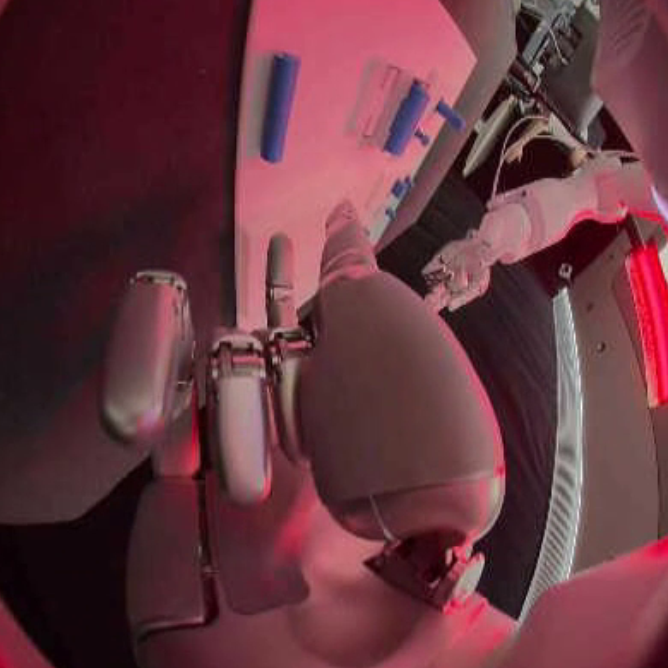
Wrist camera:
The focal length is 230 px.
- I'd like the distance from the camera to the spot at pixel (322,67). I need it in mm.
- Somewhere near 104 millimeters.
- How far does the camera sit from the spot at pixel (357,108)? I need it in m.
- Roughly 0.152 meters.
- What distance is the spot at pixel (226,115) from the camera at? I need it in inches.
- Approximately 3.5 inches.
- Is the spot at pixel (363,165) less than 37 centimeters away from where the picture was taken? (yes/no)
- yes
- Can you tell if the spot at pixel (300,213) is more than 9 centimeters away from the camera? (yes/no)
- yes
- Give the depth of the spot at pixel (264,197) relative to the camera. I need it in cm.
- 15.4 centimeters from the camera.
